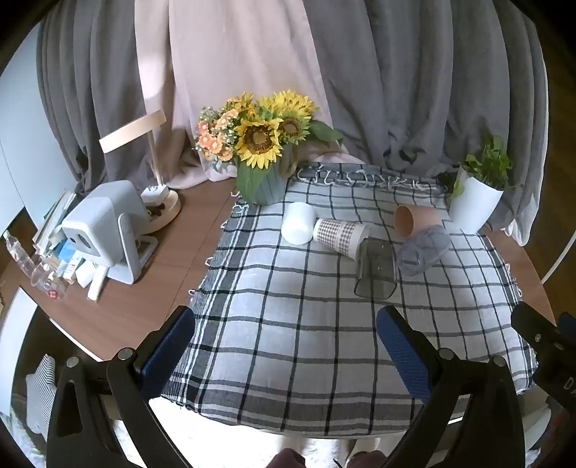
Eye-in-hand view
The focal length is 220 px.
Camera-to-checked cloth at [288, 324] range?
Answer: 323 millimeters.
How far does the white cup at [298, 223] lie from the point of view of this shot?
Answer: 408 millimeters.
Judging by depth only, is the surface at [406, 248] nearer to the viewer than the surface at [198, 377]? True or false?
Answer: False.
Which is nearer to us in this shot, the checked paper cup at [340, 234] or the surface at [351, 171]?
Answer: The checked paper cup at [340, 234].
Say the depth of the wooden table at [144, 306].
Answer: 354 millimeters.
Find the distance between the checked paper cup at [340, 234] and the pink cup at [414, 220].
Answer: 165 millimeters.
